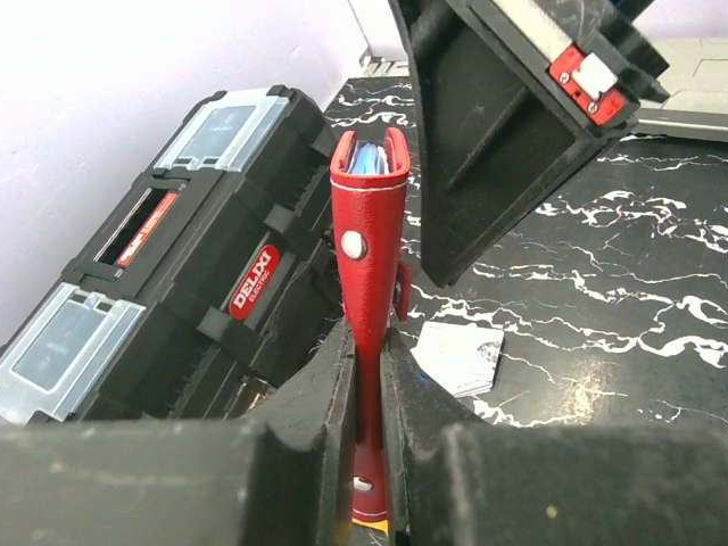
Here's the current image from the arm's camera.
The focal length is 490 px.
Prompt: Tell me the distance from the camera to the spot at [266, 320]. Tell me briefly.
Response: 47.4 centimeters, roughly.

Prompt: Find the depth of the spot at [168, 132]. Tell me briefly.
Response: Roughly 65.4 centimeters.

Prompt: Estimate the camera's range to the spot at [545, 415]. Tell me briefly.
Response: Estimated at 42.6 centimeters.

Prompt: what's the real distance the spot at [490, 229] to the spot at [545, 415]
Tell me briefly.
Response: About 31.9 centimeters apart.

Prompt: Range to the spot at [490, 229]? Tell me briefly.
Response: It's roughly 16.4 centimeters from the lens.

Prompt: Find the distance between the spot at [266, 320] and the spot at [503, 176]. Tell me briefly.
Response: Roughly 35.5 centimeters.

